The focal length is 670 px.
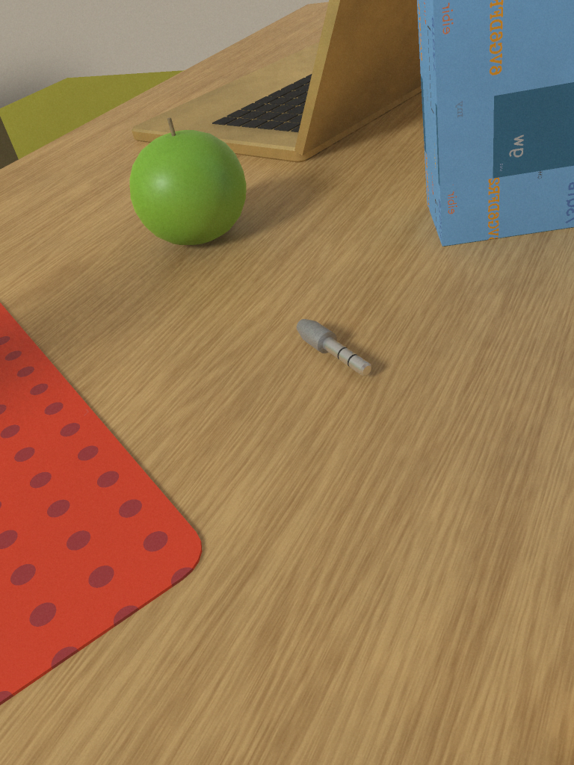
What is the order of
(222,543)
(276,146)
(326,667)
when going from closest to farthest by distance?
(326,667), (222,543), (276,146)

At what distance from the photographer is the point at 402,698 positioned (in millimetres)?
181

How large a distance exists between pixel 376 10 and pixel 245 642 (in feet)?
1.390

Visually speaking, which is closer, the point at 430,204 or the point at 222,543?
the point at 222,543

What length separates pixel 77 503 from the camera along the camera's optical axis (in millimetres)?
260

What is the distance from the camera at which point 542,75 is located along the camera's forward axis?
316 mm

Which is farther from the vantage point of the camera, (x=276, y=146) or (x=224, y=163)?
(x=276, y=146)

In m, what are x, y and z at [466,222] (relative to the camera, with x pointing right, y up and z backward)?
(0.097, 0.087, -0.362)

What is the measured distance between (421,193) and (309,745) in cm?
34.8

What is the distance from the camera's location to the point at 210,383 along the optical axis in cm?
30.9

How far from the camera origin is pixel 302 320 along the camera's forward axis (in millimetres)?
320

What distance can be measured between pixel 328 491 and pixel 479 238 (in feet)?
0.640

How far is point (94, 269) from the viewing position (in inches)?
16.92

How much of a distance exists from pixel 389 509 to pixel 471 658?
5.9 cm

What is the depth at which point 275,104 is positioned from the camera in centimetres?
61.3

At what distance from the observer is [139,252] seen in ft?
1.438

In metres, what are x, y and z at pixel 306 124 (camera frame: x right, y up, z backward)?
(0.014, 0.189, -0.487)
